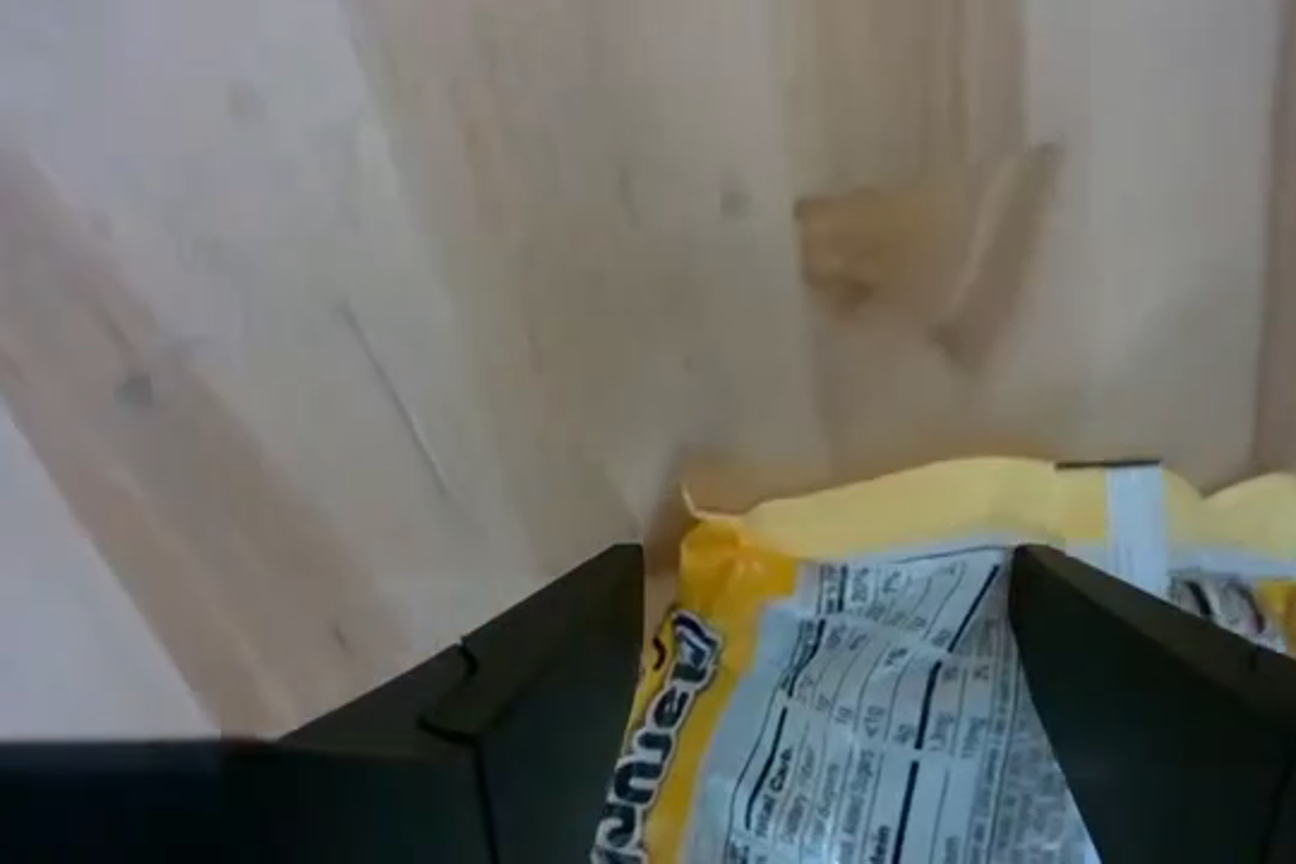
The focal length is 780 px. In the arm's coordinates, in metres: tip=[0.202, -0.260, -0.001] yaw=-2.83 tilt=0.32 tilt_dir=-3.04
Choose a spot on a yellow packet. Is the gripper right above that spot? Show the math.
Yellow packet: pixel (954, 673)
Spot straight below the gripper: (837, 574)
Gap right in the picture ≈ 0.009 m
Gap up in the picture ≈ -0.007 m
Picture right, in the arm's axes = (cos(yaw), sin(yaw)) = (cos(-2.83), sin(-2.83)) = (-0.952, -0.307)
Picture up, in the arm's axes = (-sin(yaw), cos(yaw)) = (0.307, -0.952)
Move = gap right · picture right + gap up · picture up = 0.009 · (-0.952, -0.307) + (-0.007) · (0.307, -0.952) = (-0.011, 0.004) m
Target = tip + move = (0.202, -0.260) + (-0.011, 0.004) = (0.191, -0.256) m
Distance to move = √((-0.011)² + 0.004²) = 0.012 m
Lined up (within 0.02 m)? 0.012 < 0.02, so yes
